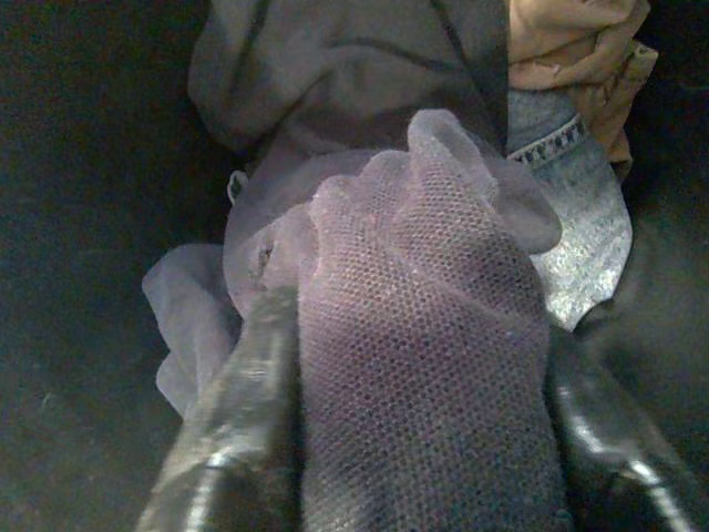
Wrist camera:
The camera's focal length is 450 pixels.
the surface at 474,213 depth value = 70 millimeters.
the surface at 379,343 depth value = 62 millimeters.
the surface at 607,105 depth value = 263 millimeters.
